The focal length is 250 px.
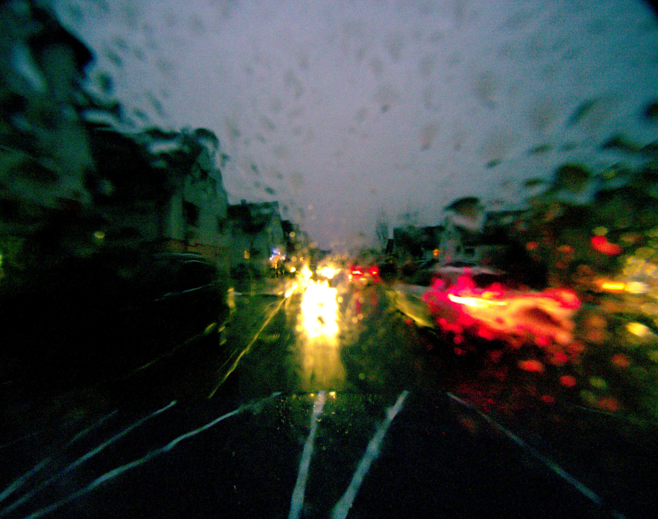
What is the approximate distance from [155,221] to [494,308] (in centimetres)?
1374

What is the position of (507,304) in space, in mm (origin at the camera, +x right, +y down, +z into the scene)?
(2475, 631, 3503)

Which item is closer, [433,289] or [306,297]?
[433,289]

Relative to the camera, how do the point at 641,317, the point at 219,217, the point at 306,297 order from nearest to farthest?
the point at 641,317 < the point at 306,297 < the point at 219,217

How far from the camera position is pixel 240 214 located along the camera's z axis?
34.6 metres

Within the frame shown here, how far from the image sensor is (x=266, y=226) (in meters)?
31.3

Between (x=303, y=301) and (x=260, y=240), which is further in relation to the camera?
(x=260, y=240)

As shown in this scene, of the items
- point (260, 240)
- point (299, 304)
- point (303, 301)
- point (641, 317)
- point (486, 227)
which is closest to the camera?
point (641, 317)

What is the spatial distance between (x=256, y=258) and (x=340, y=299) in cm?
2285

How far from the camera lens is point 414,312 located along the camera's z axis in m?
5.90

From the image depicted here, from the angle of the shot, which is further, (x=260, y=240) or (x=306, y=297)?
(x=260, y=240)

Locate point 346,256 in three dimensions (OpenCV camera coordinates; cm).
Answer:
(475, -73, 6967)

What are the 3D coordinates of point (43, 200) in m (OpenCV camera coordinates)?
(-6.91, -1.42, 5.83)

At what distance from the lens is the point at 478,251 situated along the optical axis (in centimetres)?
3477

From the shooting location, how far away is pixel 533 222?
803 cm

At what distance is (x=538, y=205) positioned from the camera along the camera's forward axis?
802cm

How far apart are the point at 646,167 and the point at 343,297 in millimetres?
24190

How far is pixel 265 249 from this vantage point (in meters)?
31.7

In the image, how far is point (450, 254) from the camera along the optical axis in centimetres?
3905

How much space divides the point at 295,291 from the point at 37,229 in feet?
38.7

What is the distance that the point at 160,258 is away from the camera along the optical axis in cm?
1143

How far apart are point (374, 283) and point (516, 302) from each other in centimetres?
1315

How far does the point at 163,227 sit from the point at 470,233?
36670mm
